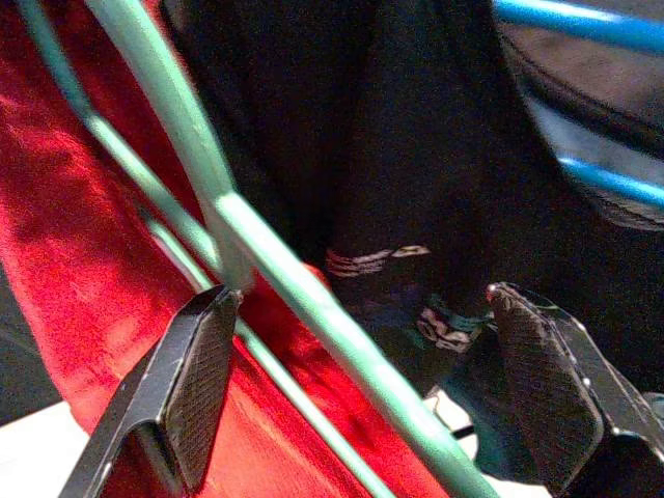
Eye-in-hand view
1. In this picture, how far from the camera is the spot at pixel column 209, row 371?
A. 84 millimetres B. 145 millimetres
A.
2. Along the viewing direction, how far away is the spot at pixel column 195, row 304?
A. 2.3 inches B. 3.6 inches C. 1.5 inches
B.
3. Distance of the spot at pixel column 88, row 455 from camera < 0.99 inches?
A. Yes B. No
B.
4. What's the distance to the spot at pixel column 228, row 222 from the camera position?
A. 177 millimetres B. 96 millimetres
B.
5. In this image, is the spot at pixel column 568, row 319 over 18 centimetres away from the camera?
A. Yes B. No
B.
